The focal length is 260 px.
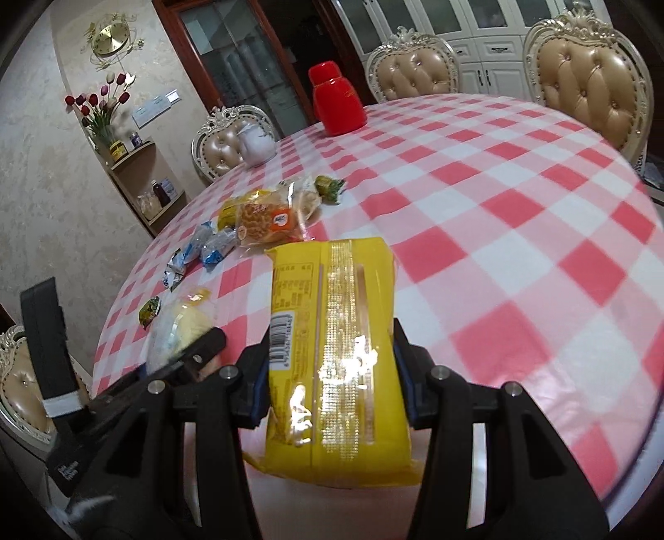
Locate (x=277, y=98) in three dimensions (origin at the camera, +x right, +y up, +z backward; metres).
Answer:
(-0.507, 1.411, -1.854)

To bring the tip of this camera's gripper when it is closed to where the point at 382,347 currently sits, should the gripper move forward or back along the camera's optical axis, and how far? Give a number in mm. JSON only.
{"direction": "back", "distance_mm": 39}

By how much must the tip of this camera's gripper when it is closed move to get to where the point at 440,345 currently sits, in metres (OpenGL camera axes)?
(0.073, -0.023, -0.033)

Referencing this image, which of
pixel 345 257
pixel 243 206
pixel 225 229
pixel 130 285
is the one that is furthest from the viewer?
pixel 130 285

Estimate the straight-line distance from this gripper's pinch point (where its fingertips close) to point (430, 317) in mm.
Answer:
89

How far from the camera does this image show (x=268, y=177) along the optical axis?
2.166 feet

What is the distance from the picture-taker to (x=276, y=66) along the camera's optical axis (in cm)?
173.6

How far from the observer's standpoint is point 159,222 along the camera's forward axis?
114.7cm

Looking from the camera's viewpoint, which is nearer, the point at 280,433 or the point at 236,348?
the point at 280,433

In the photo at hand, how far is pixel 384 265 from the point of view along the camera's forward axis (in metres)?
0.110

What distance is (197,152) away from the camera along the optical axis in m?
1.335

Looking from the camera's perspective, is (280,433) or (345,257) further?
(345,257)

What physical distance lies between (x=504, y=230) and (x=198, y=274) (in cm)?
43.6

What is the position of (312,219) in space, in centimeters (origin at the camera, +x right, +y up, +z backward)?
(-3.3, 6.0, -37.0)

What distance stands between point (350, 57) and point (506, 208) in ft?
8.346

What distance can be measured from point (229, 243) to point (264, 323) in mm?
202

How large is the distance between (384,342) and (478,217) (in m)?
0.211

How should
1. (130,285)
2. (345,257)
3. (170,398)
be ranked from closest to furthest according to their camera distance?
(170,398), (345,257), (130,285)

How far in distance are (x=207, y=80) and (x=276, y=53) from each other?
0.743 metres

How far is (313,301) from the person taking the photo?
102mm

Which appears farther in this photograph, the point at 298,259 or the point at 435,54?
the point at 435,54

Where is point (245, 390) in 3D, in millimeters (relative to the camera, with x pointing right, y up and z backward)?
(-30, -43, -73)

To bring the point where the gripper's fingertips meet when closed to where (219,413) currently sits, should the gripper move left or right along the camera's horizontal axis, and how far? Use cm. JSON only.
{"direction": "left", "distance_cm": 3.4}

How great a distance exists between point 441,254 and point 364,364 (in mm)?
168

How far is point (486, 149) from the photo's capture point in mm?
335

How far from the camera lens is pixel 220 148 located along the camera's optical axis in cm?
139.6

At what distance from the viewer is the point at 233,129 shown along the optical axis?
4.619ft
